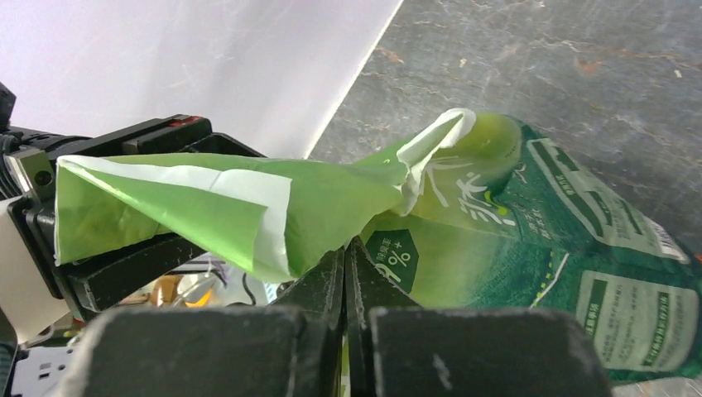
The point at (x=672, y=109) has a depth from the camera of 245 millimetres.
The scene depth at the point at (x=305, y=19) is 511 millimetres.
Relative to the camera, the point at (x=318, y=159) is deeper than the point at (x=267, y=21) by 96 millimetres.
The distance between the lens and the point at (x=596, y=170) is 277 millimetres.
In this image, the depth of the point at (x=316, y=45) is roughly 548 millimetres.
The segment joining the point at (x=672, y=109) and the point at (x=596, y=170) has a length of 60 millimetres.
